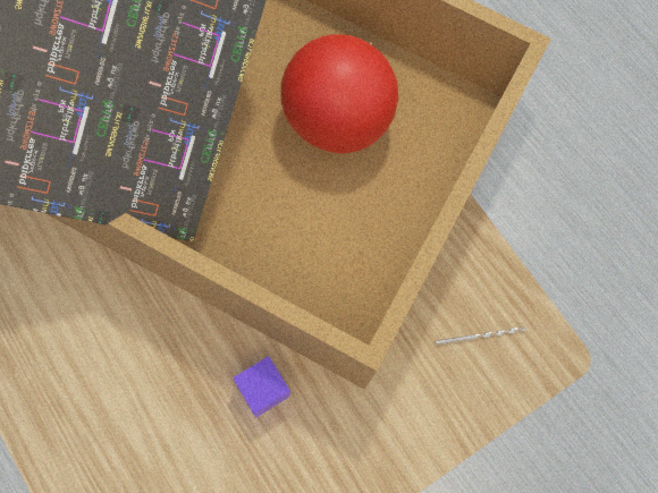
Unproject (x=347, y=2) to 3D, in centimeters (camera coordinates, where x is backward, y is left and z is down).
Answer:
(-57.7, -1.4, -18.6)

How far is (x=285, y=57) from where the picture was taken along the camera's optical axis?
0.583 meters

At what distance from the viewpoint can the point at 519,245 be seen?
0.548 meters

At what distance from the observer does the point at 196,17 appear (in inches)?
17.32

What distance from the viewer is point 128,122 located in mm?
442

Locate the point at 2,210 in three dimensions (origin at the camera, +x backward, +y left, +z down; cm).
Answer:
(-53.4, 23.0, -2.6)

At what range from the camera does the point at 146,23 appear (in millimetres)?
429

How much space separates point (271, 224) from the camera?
1.766 feet

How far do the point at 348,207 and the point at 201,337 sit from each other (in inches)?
5.46

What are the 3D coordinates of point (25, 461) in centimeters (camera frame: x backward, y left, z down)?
(-48.1, 19.3, 13.7)

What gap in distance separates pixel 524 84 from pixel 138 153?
254mm

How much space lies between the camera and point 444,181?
0.556 m

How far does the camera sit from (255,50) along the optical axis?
58.4cm

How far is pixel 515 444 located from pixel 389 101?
0.244 m

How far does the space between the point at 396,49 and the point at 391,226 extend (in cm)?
14.8

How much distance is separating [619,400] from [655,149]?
198 mm

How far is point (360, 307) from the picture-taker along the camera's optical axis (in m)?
0.522
